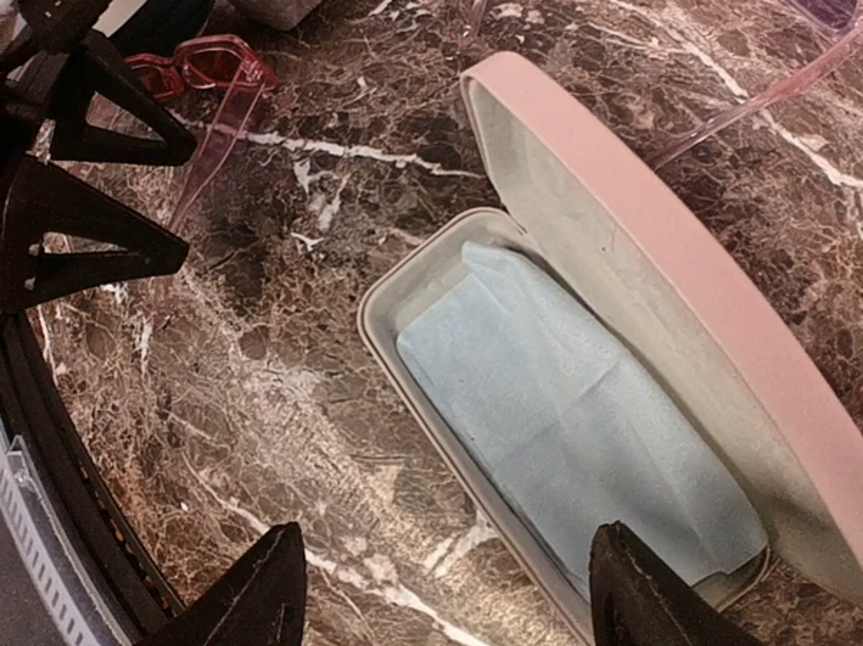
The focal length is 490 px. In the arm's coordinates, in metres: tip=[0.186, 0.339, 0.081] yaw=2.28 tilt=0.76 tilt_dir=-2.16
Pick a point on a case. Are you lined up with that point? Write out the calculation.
Case: at (569, 172)
Spot straight below the gripper: (497, 511)
Error right in the image ≈ 0.030 m
Error up in the image ≈ 0.076 m
Image right, in the arm's axes = (cos(yaw), sin(yaw)) = (cos(2.28), sin(2.28)) = (-0.651, 0.759)
Image up, in the arm's axes = (-sin(yaw), cos(yaw)) = (-0.759, -0.651)
Move = error right * image right + error up * image up = 0.030 * (-0.651, 0.759) + 0.076 * (-0.759, -0.651) = (-0.077, -0.027) m
Goal = tip + move = (0.186, 0.339) + (-0.077, -0.027) = (0.109, 0.312) m
Distance to move = sqrt((-0.077)^2 + (-0.027)^2) = 0.082 m
Lined up (within 0.02 m)? 0.082 >= 0.02, so no
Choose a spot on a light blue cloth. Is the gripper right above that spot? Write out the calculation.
Light blue cloth: at (560, 415)
Spot straight below the gripper: (497, 511)
Error right in the image ≈ 0.022 m
Error up in the image ≈ 0.031 m
Image right, in the arm's axes = (cos(yaw), sin(yaw)) = (cos(2.28), sin(2.28)) = (-0.651, 0.759)
Image up, in the arm's axes = (-sin(yaw), cos(yaw)) = (-0.759, -0.651)
Move = error right * image right + error up * image up = 0.022 * (-0.651, 0.759) + 0.031 * (-0.759, -0.651) = (-0.038, -0.003) m
Goal = tip + move = (0.186, 0.339) + (-0.038, -0.003) = (0.148, 0.336) m
Distance to move = sqrt((-0.038)^2 + (-0.003)^2) = 0.038 m
Lined up (within 0.02 m)? 0.038 >= 0.02, so no
